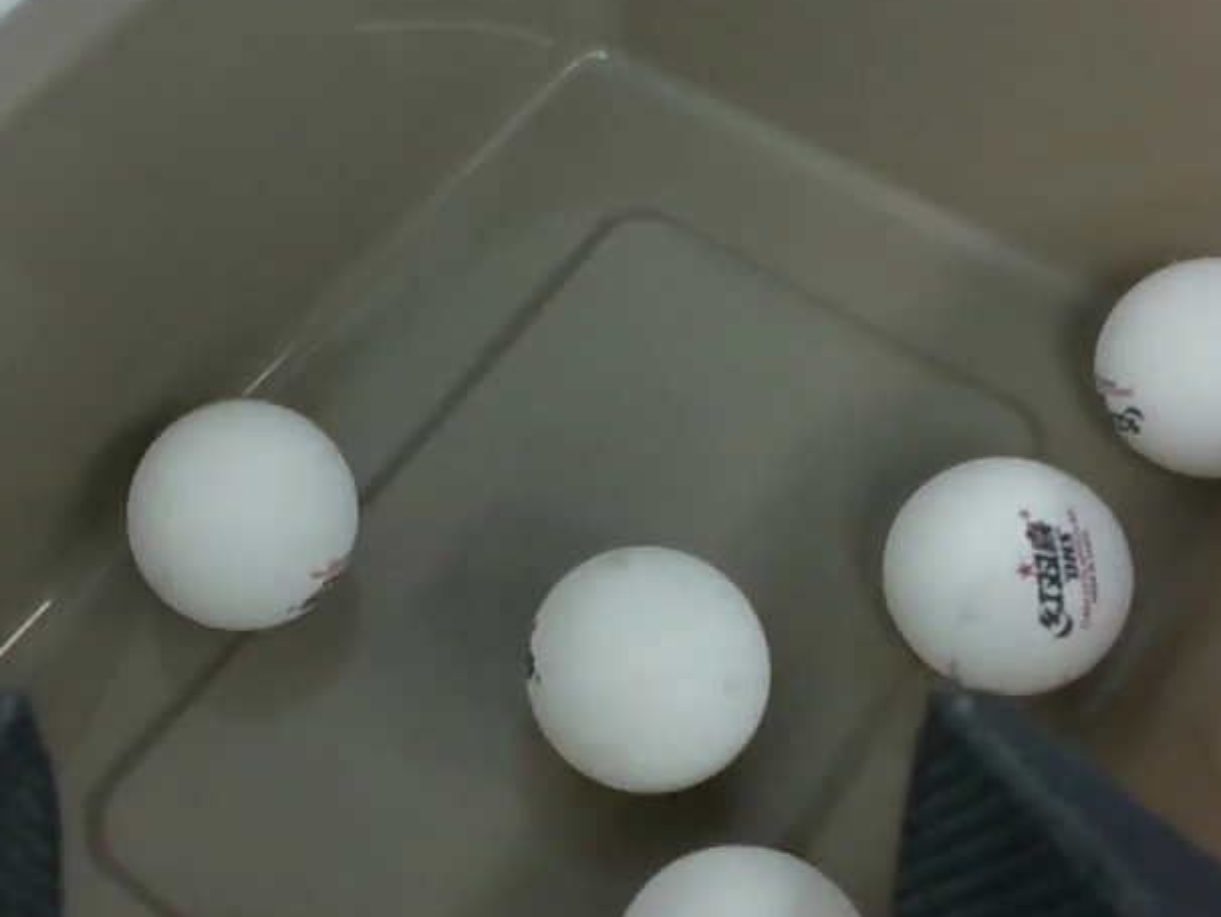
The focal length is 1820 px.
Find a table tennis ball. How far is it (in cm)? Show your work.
Pixel: (242, 484)
Edges: (160, 596), (323, 433)
Apparent span = √((323 − 160)² + (596 − 433)²) = 231 px
True span ≈ 3.9 cm
Depth = focal length × true span / apparent span = 1820 × 3.9 / 231 = 30.7 cm
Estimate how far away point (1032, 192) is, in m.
0.37
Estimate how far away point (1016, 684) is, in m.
0.30
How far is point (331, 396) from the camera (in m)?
0.36
